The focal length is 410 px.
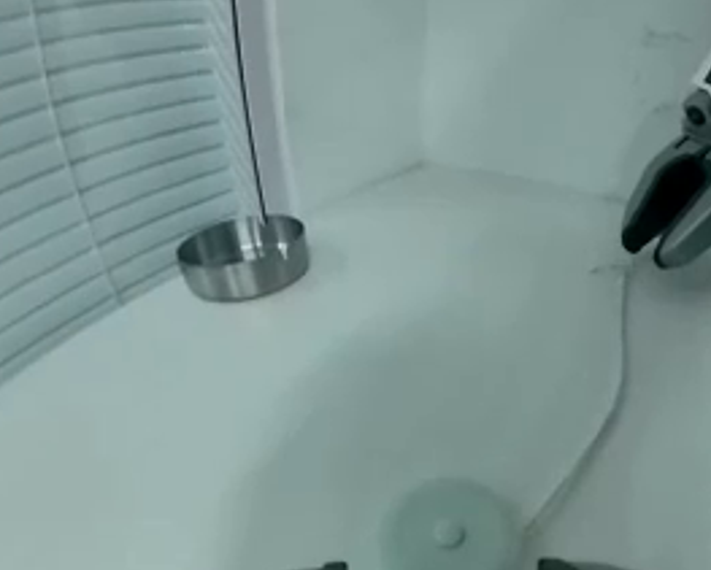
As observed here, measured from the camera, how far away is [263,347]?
26.3 centimetres

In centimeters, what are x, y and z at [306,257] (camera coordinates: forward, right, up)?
(34.0, -4.0, 2.2)

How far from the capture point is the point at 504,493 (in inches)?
5.87

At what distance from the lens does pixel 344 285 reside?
318 millimetres

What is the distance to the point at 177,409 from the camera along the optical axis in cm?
22.3

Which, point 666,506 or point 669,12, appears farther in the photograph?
point 669,12

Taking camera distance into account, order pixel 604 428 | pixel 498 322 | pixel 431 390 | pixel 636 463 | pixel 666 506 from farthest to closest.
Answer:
pixel 498 322
pixel 431 390
pixel 604 428
pixel 636 463
pixel 666 506

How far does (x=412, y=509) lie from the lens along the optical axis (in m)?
0.150

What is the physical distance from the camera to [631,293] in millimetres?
266

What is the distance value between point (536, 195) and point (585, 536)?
0.422 metres

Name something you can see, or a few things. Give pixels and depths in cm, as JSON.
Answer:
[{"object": "round tape measure case", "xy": [455, 552], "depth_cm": 13.1}]

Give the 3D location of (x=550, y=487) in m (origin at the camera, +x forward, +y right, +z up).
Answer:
(0.147, 0.082, -0.086)

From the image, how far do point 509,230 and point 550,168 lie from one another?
19.0 centimetres

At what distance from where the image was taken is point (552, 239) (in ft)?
1.172

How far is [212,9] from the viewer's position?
34.7 cm

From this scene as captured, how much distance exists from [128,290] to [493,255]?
0.327 metres

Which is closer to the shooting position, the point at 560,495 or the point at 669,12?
the point at 560,495

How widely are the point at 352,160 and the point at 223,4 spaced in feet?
0.724
